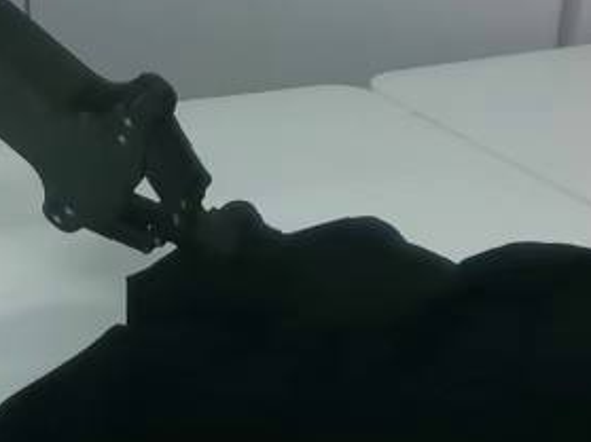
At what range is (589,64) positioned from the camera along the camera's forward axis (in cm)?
94.2

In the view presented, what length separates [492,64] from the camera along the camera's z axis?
3.083ft

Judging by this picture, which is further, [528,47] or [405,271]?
[528,47]

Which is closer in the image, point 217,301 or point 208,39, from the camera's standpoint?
point 217,301

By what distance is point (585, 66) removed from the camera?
936 mm

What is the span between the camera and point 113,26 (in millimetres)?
885

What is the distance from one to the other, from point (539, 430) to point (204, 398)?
119mm

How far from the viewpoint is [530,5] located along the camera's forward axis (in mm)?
994

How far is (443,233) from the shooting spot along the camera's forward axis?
646mm

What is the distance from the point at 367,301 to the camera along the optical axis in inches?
21.67

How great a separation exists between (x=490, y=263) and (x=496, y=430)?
0.449 ft

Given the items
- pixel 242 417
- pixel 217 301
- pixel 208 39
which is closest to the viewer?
pixel 242 417

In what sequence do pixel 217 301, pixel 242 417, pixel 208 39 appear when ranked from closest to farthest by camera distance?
pixel 242 417 < pixel 217 301 < pixel 208 39

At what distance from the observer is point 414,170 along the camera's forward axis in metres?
0.73

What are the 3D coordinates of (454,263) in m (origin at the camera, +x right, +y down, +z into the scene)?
(0.072, 0.020, 0.599)

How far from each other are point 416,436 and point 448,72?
0.50m

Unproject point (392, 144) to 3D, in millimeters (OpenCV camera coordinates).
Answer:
(57, -45, 774)

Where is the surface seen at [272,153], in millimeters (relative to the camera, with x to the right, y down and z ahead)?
(-14, -39, 754)

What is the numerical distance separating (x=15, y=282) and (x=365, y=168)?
0.763 feet

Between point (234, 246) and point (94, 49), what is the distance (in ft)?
1.26

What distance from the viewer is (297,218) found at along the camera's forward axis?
66.2 cm

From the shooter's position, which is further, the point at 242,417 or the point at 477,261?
the point at 477,261

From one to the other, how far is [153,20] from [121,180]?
1.401 ft
